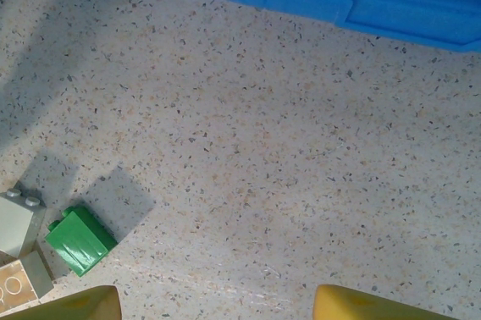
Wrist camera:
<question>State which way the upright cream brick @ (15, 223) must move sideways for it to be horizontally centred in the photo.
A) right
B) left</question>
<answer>A)</answer>
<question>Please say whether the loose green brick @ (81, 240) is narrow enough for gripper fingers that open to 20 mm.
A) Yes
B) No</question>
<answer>B)</answer>
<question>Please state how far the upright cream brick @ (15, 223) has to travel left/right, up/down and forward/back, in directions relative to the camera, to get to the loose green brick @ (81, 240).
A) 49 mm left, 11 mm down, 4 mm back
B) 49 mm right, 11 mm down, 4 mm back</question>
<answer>B)</answer>
